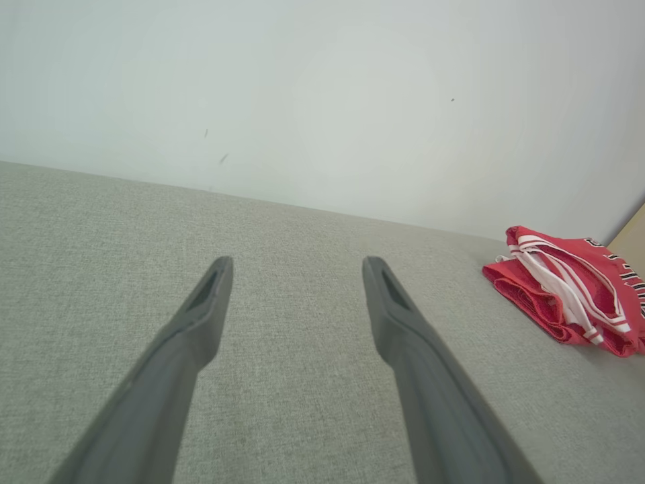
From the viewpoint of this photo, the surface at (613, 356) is 38.5 centimeters away.
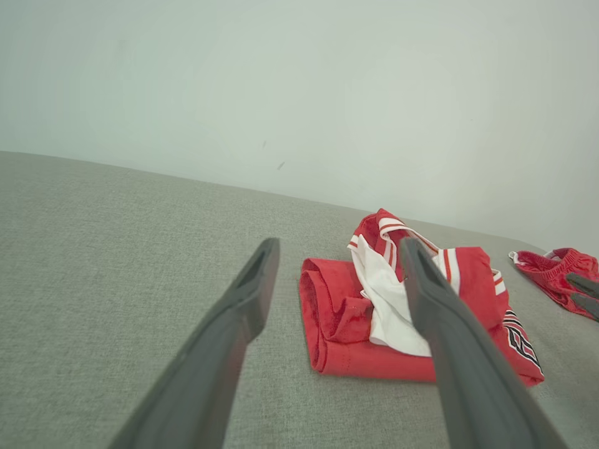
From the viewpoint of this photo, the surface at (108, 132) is 51.2 centimeters away.
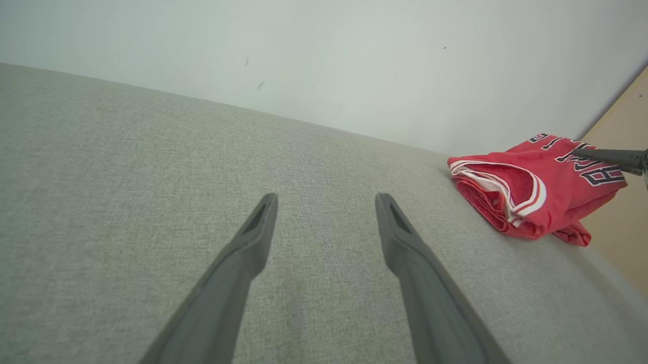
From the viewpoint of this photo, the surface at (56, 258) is 12.1 centimeters away.
